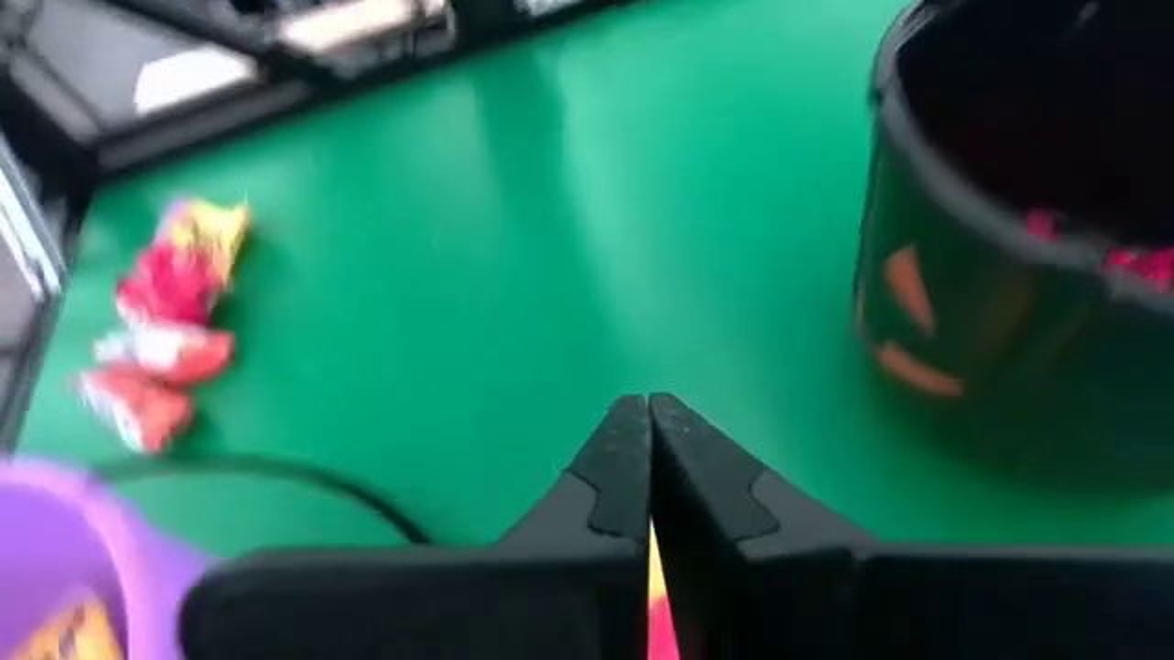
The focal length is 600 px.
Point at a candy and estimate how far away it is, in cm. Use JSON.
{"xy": [143, 411], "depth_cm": 31.4}
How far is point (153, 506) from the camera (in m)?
0.299
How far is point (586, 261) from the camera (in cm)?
34.3
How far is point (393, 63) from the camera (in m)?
0.485
